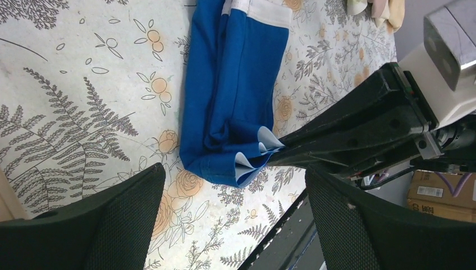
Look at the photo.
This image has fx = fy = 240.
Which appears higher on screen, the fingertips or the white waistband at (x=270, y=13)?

The white waistband at (x=270, y=13)

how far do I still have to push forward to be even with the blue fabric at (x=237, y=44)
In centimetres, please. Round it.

Roughly 11 centimetres

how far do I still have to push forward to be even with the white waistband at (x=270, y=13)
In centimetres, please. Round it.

Roughly 16 centimetres

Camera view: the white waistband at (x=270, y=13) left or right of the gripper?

Right

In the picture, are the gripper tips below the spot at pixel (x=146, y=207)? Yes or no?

No

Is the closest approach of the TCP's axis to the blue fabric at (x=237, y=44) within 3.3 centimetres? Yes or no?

Yes

